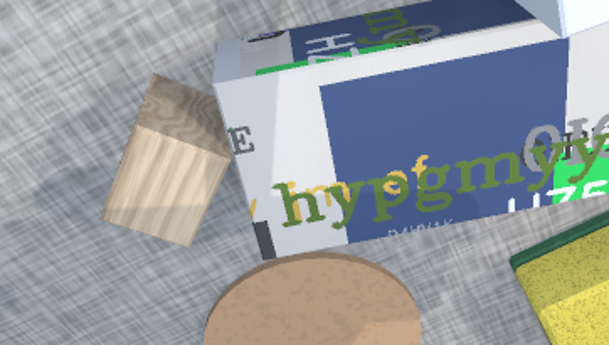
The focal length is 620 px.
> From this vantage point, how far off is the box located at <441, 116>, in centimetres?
17.3 cm.
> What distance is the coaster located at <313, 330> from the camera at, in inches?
9.9 in.
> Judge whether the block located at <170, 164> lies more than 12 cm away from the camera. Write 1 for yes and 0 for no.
1
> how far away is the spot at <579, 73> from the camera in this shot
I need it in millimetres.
169 mm.
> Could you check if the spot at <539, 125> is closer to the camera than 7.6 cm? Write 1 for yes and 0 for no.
0
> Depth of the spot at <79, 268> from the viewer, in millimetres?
233 mm.
